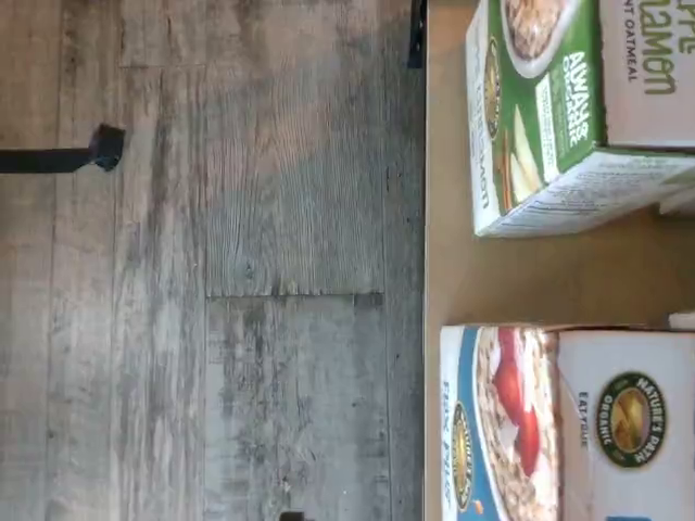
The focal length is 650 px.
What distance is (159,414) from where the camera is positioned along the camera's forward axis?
0.479 meters

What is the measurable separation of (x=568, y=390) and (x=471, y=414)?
0.324ft

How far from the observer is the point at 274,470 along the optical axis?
47.1cm

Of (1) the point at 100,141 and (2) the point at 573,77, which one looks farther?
(1) the point at 100,141

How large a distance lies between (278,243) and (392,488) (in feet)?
0.641

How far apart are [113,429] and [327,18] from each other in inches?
13.58

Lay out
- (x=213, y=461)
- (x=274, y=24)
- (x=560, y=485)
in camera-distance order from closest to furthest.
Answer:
1. (x=560, y=485)
2. (x=213, y=461)
3. (x=274, y=24)

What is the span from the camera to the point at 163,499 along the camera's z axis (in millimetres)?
473

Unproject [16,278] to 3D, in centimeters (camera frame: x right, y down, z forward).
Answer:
(-25.5, 0.4, 49.4)

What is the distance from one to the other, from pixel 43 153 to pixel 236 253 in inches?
6.62

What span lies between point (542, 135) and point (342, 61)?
28.6cm

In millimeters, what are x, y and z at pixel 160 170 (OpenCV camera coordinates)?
(-149, -77, 496)

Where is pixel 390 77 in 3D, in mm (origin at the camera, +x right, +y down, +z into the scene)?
(25, -147, 496)

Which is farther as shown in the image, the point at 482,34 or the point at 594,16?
the point at 482,34

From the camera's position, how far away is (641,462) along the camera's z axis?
0.197 meters

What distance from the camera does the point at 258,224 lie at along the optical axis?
48.8cm

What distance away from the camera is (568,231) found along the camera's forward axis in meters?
0.379

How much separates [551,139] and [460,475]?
16.2cm

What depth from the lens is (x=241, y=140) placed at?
0.496m

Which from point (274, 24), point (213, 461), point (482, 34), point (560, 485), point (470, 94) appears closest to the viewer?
point (560, 485)

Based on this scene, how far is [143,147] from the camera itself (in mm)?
499

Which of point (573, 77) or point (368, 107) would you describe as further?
point (368, 107)

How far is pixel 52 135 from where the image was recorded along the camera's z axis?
1.655 feet
